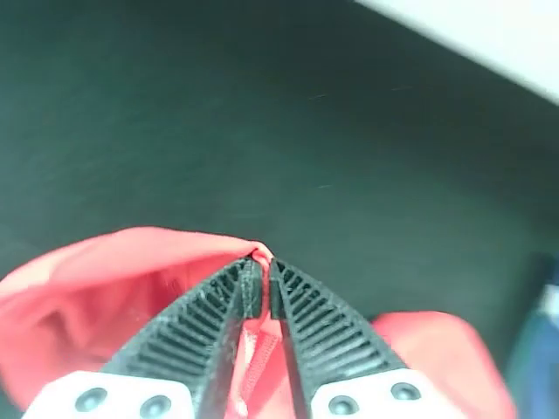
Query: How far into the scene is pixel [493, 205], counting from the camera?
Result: 30.0 centimetres
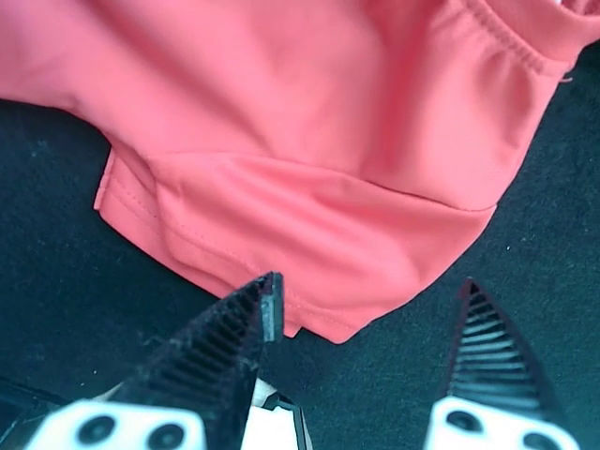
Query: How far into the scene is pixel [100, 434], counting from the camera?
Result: 7.1 centimetres
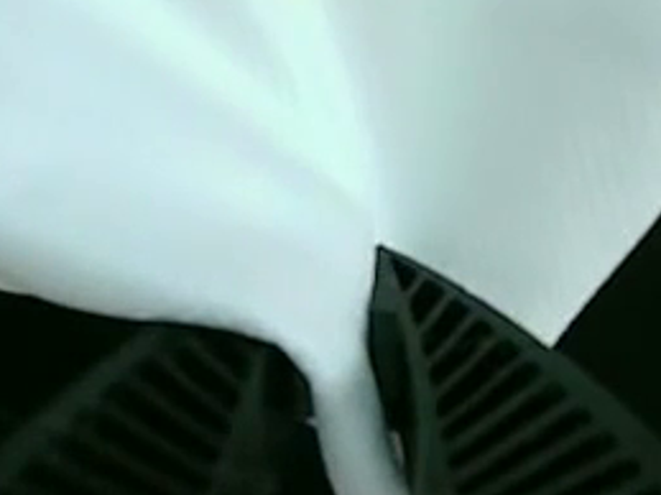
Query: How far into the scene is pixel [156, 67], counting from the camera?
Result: 13.7 centimetres
